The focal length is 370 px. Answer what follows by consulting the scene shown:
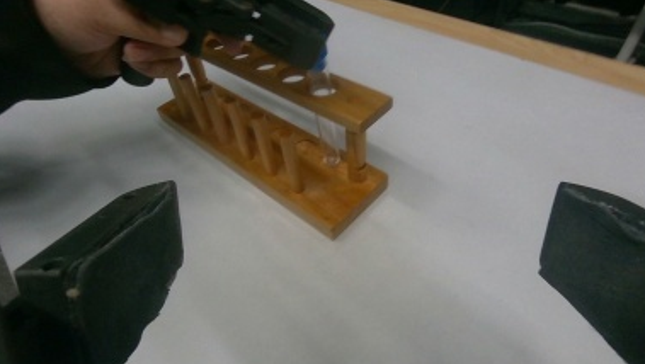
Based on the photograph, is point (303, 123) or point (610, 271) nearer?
point (610, 271)

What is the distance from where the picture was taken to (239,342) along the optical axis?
22.1cm

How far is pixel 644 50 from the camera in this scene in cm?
146.8

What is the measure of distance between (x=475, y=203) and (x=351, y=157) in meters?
0.103

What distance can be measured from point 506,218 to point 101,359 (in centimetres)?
26.9

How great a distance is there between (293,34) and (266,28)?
0.052 feet

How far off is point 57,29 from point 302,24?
0.527ft

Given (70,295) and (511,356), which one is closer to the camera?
(70,295)

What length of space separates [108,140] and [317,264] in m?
0.262

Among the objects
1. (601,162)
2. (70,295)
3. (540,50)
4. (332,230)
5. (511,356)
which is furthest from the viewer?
(540,50)

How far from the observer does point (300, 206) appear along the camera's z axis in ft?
0.896

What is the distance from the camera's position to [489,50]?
434 mm

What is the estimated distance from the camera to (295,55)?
214 millimetres

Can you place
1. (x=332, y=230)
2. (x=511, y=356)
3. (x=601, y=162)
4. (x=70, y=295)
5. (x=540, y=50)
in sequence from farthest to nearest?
(x=540, y=50) → (x=601, y=162) → (x=332, y=230) → (x=511, y=356) → (x=70, y=295)

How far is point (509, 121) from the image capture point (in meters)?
0.343

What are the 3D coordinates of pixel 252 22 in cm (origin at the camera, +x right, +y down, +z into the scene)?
(-3.9, -8.8, 20.3)

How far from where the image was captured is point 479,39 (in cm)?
49.5

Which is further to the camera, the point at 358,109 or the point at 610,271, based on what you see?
the point at 358,109

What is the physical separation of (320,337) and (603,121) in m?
0.316

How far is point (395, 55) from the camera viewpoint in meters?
0.444

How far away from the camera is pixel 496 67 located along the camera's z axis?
0.408 meters

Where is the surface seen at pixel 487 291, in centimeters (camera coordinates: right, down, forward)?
(10.3, 6.9, 23.2)

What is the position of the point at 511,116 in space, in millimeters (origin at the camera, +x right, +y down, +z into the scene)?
(179, -62, 348)
